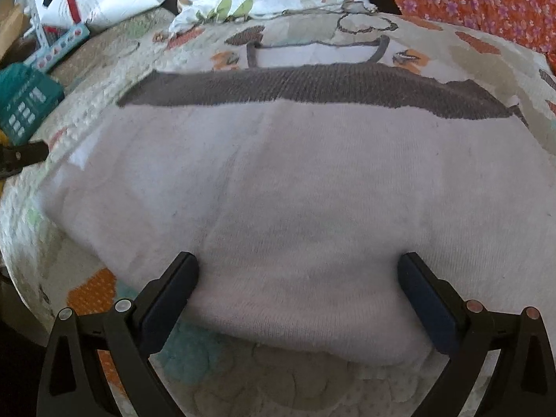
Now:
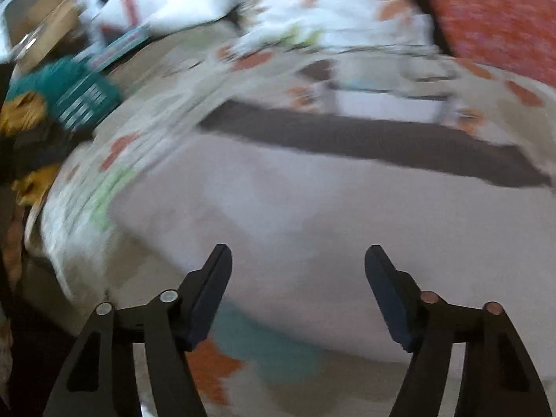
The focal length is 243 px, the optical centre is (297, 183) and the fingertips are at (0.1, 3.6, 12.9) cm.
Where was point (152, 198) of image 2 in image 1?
[72, 181]
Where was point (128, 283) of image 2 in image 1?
[51, 271]
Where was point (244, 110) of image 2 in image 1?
[164, 80]
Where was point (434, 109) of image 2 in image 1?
[370, 53]
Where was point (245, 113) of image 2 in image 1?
[165, 83]
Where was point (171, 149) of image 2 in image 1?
[95, 131]
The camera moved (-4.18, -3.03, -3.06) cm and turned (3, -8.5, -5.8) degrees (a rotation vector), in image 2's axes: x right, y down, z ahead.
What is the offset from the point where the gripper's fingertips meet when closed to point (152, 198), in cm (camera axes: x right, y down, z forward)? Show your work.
Same point in image 1: (72, 181)
Lens distortion: too large to triangulate
Estimated depth: about 23.3 cm
Right of the camera: about -16.0 cm
Down from the camera: about 1.6 cm
From the fingertips = (right, down, depth) - fingertips = (-16.0, 1.6, 23.3) - (0.1, 3.6, 12.9) = (-16.1, -2.0, 10.4) cm
Between the fingers? no
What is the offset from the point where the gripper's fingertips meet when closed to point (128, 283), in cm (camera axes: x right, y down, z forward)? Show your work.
Same point in image 1: (51, 271)
Lens distortion: significant, but it mostly cancels in the depth
Corrected for the turn = (51, 271) rotated by (-3, 8.5, 5.8) degrees = (105, 253)
Shift in y = 253 - 283 = -30 px
Pixels from centre = 253 - 183 = 70 px
Depth = (focal length * move down - pixels from centre * move ahead) / shift = (243 * (-3.03) - 70 * (-3.06)) / (-30) = (-736.29 - (-214.2)) / (-30) = -522.09 / (-30) = 17.4 cm
Right of the camera: about -16.0 cm
Down from the camera: about 9.5 cm
From the fingertips = (right, down, depth) - fingertips = (-16.0, 9.5, 17.4) - (0.1, 3.6, 12.9) = (-16.1, 5.9, 4.5) cm
Between the fingers? no
